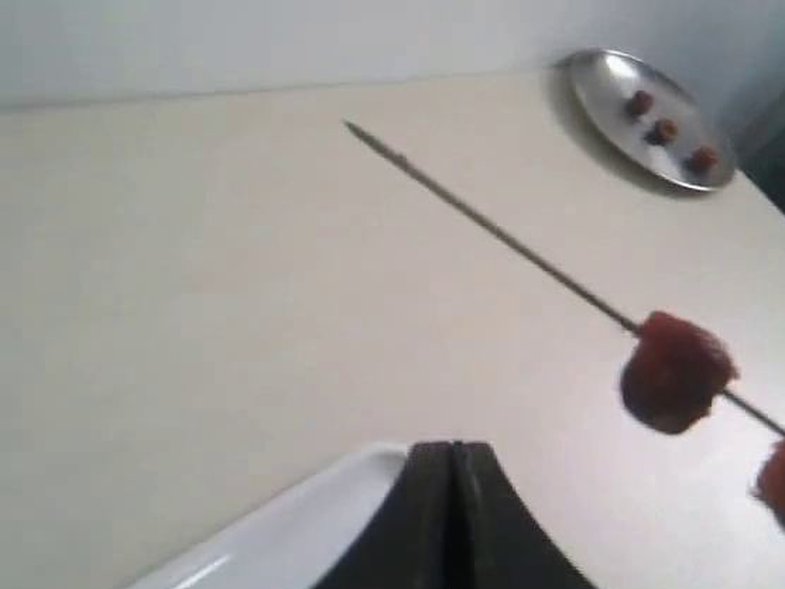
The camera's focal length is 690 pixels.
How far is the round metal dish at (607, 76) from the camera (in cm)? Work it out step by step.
Physical size: about 21.2 cm
Edge pixels: (576, 54), (726, 183)
Apparent size = sqrt((726 - 576)^2 + (183 - 54)^2) = 198 px
Distance = focal length * physical size / apparent size = 690 * 21.2 / 198 = 73.9 cm
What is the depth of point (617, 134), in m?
0.720
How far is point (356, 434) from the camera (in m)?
0.398
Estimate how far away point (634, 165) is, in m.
0.703
